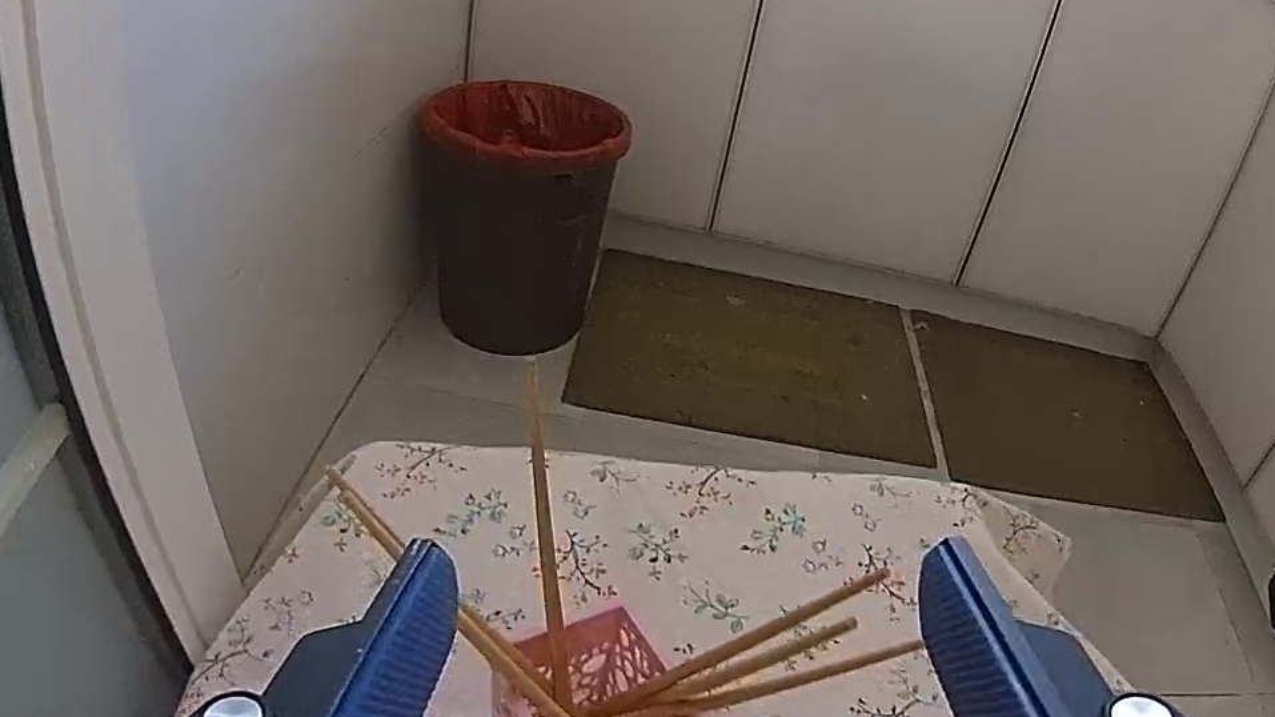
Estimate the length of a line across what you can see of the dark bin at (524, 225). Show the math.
Actual size: about 36.9 cm
Edge pixels: (466, 344), (536, 83)
Apparent size = sqrt((536 - 466)^2 + (344 - 83)^2) = 270 px
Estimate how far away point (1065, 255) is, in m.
1.223
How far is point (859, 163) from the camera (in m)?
1.169
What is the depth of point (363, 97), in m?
0.800
